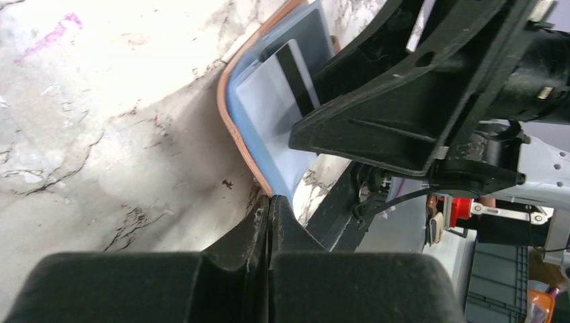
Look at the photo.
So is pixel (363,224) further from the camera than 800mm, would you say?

no

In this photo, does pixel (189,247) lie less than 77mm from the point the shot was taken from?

no

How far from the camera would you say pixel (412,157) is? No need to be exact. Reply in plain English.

About 170mm.

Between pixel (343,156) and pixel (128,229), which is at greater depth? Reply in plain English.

I think pixel (343,156).

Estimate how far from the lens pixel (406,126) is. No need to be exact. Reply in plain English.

Maybe 162mm.

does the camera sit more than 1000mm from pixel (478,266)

yes

